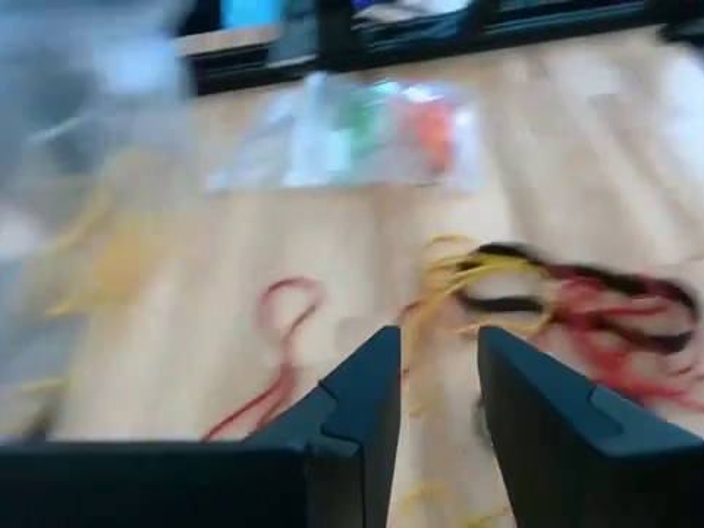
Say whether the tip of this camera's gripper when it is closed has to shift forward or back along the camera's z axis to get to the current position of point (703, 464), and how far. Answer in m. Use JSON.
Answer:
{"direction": "back", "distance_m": 0.071}

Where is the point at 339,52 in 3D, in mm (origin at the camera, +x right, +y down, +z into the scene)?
(-13, -236, 534)

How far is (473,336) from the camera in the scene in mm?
293

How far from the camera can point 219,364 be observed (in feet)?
1.052

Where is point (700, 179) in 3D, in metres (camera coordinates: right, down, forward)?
(0.267, -0.065, 0.337)

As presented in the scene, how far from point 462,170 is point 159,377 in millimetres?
278

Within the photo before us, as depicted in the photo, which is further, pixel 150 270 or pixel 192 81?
pixel 192 81

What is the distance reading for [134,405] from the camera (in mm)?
313

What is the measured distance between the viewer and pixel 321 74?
0.549m

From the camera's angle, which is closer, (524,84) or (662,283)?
(662,283)

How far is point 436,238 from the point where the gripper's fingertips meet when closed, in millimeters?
253

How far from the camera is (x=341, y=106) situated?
48.0 centimetres

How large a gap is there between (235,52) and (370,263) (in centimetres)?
39.1

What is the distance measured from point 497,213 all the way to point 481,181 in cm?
4.0

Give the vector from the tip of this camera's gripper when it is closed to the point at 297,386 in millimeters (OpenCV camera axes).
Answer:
(-55, 56, 190)

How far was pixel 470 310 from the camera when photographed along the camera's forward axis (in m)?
0.306

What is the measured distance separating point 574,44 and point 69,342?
1.809ft

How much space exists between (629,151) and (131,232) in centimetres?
42.9

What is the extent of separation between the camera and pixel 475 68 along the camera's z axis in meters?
0.504

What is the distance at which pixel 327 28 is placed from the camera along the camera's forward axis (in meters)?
0.519

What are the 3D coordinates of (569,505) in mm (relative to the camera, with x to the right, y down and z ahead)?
(29, 32, 60)

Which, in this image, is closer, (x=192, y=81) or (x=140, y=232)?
(x=140, y=232)

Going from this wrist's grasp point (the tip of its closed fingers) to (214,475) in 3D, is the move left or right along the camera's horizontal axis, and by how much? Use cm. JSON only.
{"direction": "left", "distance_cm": 3.1}

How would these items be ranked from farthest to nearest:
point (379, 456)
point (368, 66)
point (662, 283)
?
point (368, 66) → point (662, 283) → point (379, 456)

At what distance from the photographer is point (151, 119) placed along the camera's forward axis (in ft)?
1.505

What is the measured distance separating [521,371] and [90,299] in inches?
15.14

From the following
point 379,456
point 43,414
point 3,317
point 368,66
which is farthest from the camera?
point 368,66
